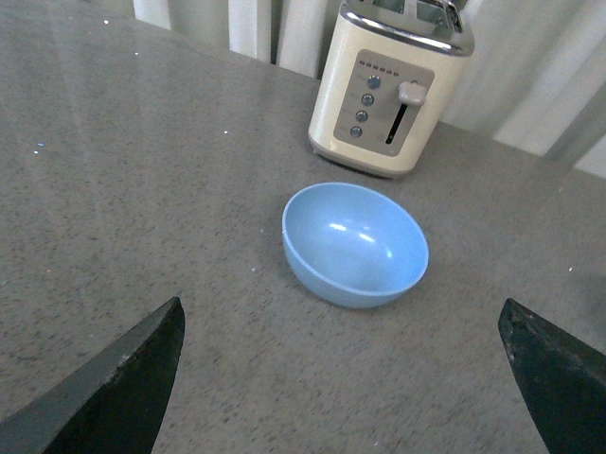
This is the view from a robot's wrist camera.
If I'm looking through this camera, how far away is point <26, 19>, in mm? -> Around 628 mm
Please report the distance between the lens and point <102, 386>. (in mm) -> Around 66 mm
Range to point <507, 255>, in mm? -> Around 447 mm
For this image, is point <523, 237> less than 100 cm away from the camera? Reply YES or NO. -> YES
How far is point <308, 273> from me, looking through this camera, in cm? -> Around 29.3 cm
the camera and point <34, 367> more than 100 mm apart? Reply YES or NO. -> YES
